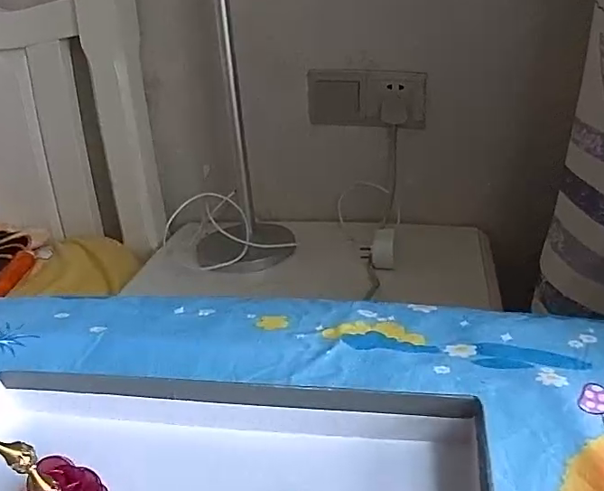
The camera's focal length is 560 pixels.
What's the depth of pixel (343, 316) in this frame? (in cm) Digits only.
38.5
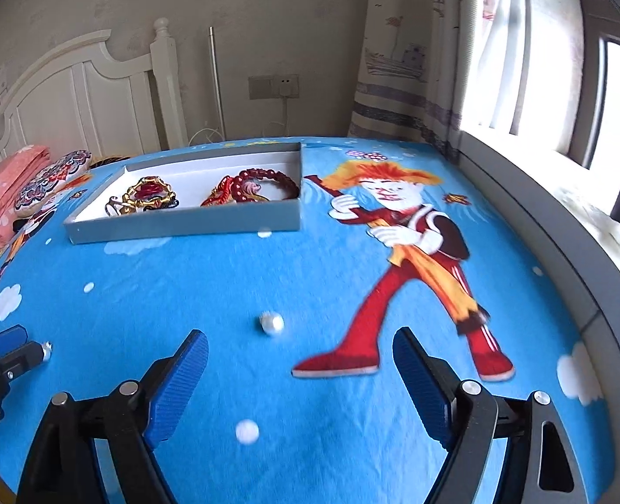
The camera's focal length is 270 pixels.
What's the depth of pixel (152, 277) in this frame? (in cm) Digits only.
20.5
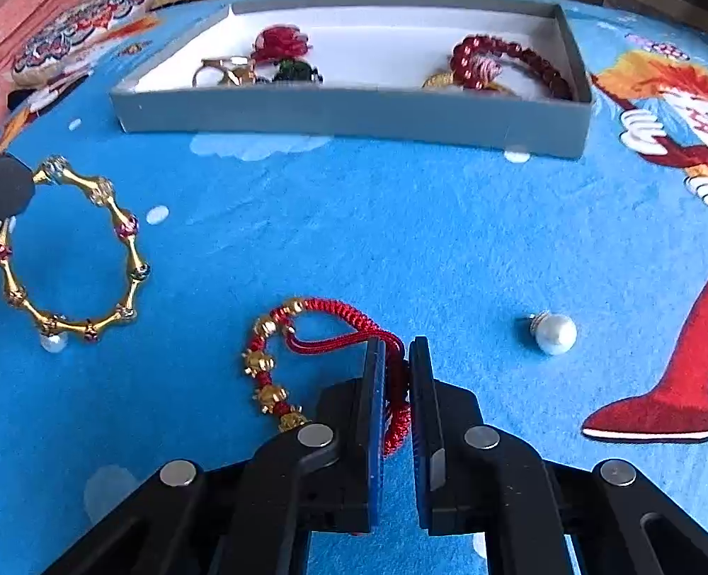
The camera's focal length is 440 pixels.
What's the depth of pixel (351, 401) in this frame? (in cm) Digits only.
9.1
